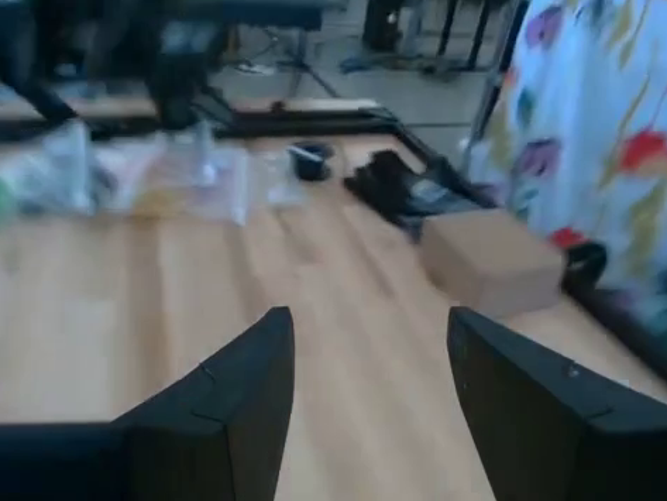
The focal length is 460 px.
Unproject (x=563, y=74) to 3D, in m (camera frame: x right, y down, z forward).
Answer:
(0.710, -0.545, 1.406)

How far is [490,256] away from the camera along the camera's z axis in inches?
17.52

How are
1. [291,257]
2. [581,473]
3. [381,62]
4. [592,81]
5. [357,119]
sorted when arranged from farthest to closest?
[381,62] → [592,81] → [357,119] → [291,257] → [581,473]

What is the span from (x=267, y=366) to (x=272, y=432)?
17 mm

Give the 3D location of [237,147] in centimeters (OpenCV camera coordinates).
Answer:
(-13.7, -14.7, 65.3)

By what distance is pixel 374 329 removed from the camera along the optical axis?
0.41 m

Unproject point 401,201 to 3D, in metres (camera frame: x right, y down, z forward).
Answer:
(0.085, -0.062, 0.581)

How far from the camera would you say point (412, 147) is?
0.76 m

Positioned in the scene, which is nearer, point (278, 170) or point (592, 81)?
point (278, 170)

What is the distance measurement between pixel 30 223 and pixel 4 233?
0.02 m

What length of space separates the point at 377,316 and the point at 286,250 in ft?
0.40

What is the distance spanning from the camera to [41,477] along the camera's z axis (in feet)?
0.12

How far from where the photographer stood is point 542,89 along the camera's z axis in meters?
1.50

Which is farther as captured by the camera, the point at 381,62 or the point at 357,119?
the point at 381,62

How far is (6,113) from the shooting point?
60.9 centimetres

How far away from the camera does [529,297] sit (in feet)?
1.48

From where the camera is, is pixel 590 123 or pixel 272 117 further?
pixel 590 123

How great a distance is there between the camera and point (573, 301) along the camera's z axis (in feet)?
1.61

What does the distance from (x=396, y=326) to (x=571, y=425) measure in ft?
1.18

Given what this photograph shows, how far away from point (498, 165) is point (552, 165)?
29.4 centimetres

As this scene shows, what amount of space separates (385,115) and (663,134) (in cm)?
73.2

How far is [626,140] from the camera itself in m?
1.18

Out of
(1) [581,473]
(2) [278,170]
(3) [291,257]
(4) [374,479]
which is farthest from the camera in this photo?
(2) [278,170]
